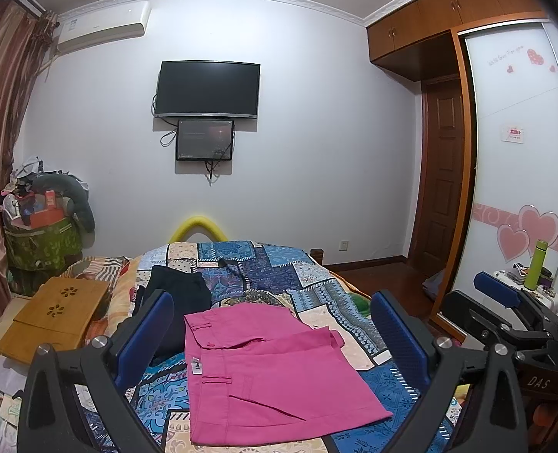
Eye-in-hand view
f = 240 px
how much farther is pixel (255, 222) compared to the bright pink cotton pants @ (266, 372) 1.46 metres
What's the depth of the dark folded garment @ (179, 288) in this frame? 0.65 metres
Between the dark folded garment @ (179, 288) and the bright pink cotton pants @ (266, 372), what's the distance? 0.42 metres
the patchwork-quilted bed @ (271, 261) or pixel (114, 55) nearer to camera the patchwork-quilted bed @ (271, 261)
Could you tell me how far apart the patchwork-quilted bed @ (271, 261) and pixel (437, 353) really are? 0.90 metres
What depth would a depth sensor at the camera report for pixel (348, 219)? 2.07 metres
I'd like the distance from the camera to pixel (273, 100). 1.59 metres
how far is it pixel (446, 290) to pixel (273, 100) 1.81 metres
